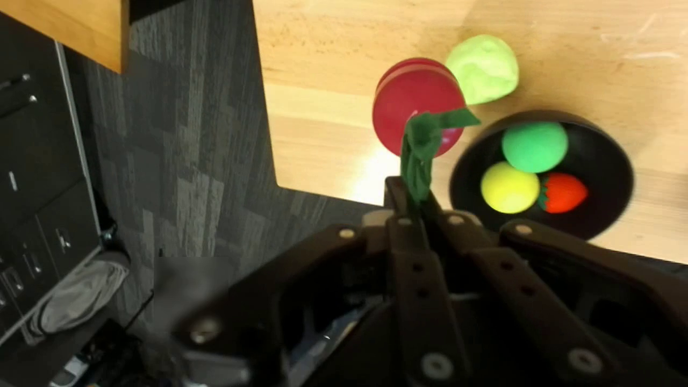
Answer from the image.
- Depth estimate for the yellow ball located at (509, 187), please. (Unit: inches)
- About 16.3 inches from the camera.
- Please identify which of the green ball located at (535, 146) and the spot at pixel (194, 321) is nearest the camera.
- The spot at pixel (194, 321) is closer.
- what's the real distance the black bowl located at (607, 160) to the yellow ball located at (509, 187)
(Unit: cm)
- Looks like 9.3 centimeters.
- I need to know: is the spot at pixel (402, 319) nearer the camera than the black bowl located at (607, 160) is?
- yes
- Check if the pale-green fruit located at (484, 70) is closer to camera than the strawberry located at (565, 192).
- yes
